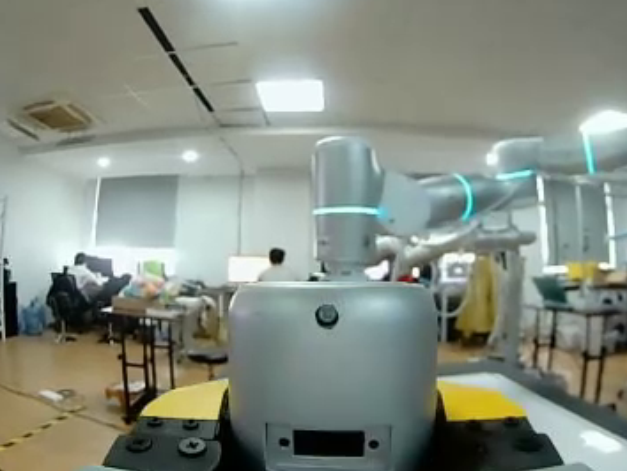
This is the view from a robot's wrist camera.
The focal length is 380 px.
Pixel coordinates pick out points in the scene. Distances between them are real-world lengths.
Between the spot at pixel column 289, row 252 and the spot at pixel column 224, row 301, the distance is 1.10 meters.
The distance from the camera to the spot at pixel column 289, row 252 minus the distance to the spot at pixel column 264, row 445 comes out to 4.91 meters.
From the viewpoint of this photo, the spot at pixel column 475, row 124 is 3.90 meters away.
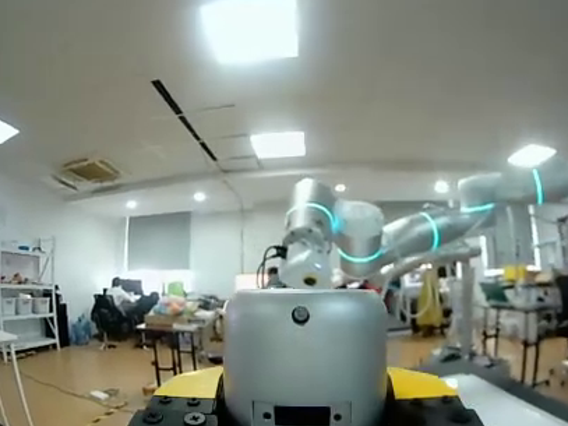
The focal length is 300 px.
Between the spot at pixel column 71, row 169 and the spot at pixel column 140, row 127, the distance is 1.56 meters.
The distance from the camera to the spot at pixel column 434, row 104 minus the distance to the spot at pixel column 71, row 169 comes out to -0.79 meters.
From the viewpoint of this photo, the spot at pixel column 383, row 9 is 1.50 meters away.
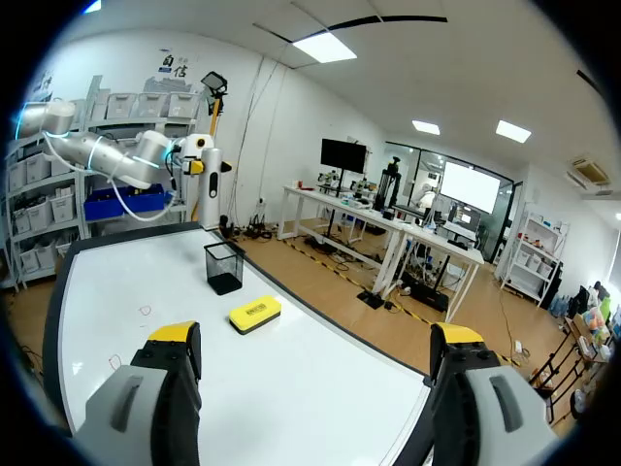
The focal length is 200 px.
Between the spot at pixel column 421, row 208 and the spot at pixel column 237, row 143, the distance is 2.86 meters.
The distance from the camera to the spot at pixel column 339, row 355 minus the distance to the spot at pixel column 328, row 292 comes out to -1.55 meters.
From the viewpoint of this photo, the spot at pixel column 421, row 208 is 2.91 meters away.
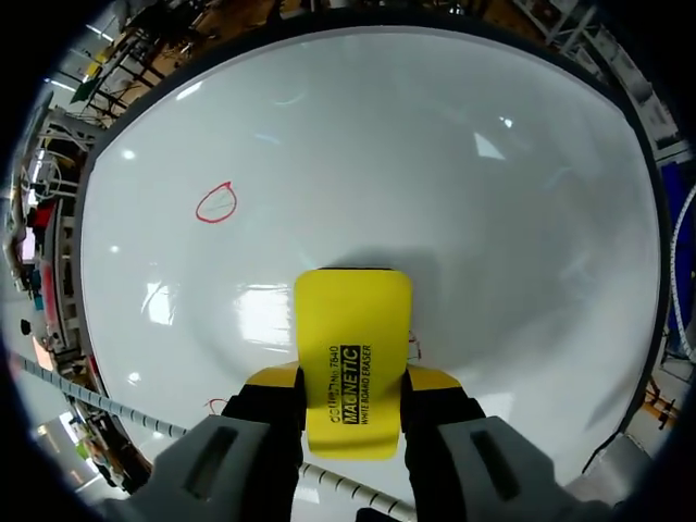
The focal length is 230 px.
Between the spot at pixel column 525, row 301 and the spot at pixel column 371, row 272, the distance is 0.10 meters.
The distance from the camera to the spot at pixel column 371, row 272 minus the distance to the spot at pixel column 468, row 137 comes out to -0.03 meters.
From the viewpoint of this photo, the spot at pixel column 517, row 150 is 0.11 meters away.
